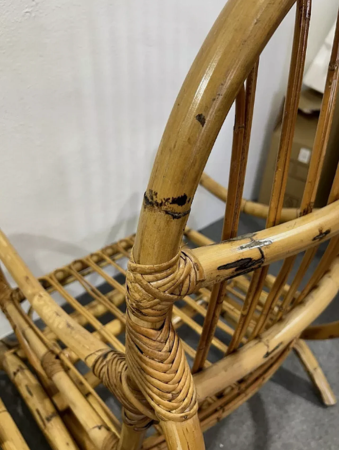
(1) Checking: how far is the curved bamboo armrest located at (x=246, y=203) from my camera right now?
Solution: 0.773 metres.
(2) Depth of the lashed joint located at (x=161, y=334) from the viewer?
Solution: 0.337 metres.
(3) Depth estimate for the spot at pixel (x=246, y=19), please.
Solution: 0.283 metres.
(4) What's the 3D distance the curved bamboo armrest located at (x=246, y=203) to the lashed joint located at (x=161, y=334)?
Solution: 0.470 metres.
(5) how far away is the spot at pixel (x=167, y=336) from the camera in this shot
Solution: 0.341 metres.
